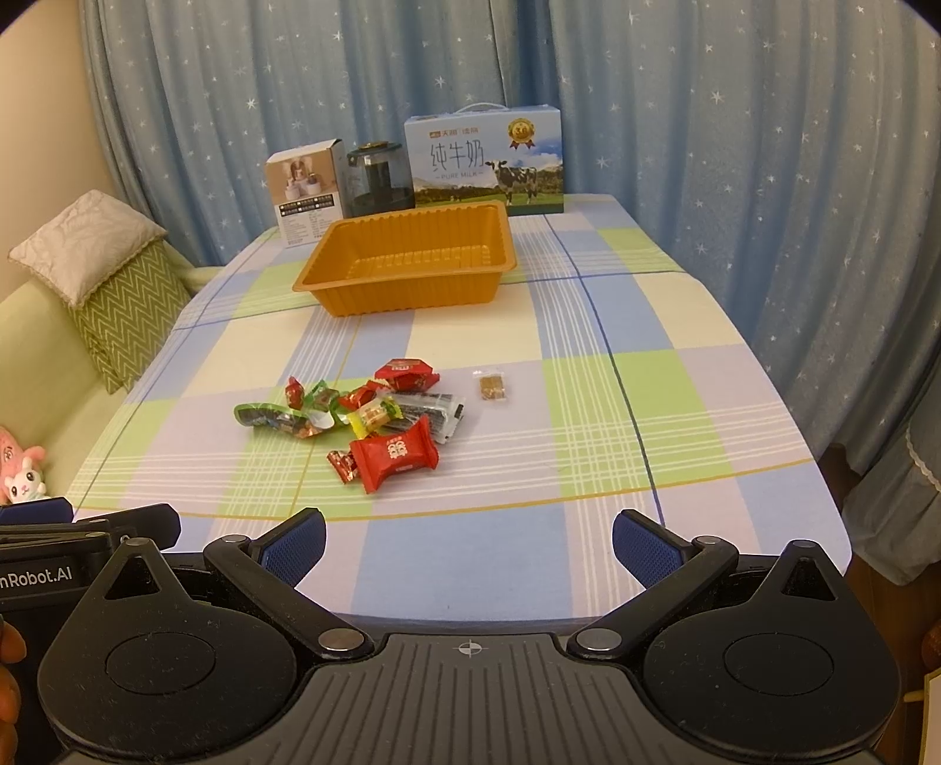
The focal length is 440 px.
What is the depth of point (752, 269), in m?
0.91
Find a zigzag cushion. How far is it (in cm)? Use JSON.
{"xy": [125, 322], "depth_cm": 103.4}
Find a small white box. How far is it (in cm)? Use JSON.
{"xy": [305, 176], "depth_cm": 70.1}
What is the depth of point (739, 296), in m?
0.95
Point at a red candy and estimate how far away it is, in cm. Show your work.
Location: (380, 455)
Edge pixels: (358, 468), (433, 440)
Size in the image = sqrt((433 - 358)**2 + (468 - 440)**2) = 80 px
True size ~ 6.5 cm
Depth = focal length * true size / size in the image = 440 * 6.5 / 80 = 35.8 cm
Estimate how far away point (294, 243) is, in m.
0.79
